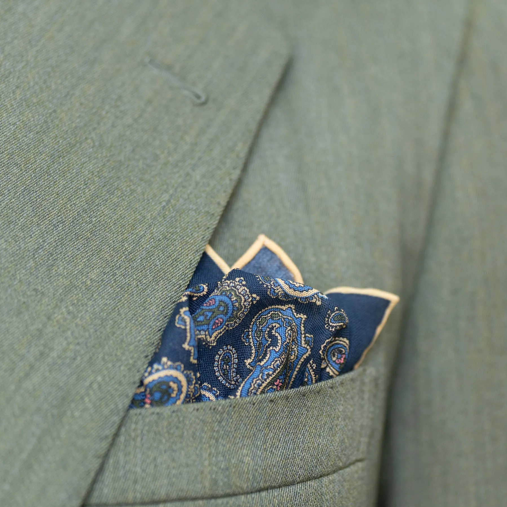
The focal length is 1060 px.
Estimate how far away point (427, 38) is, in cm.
45.4
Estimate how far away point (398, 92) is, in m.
0.442
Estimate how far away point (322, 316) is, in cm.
38.1
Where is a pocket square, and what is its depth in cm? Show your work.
Pixel: (259, 331)
Endpoints: (153, 356), (398, 298)
Apparent size = √((398 − 153)² + (356 − 298)²) = 252 px
Actual size ≈ 9.0 cm
Depth = focal length × actual size / apparent size = 1060 × 9.0 / 252 = 37.9 cm
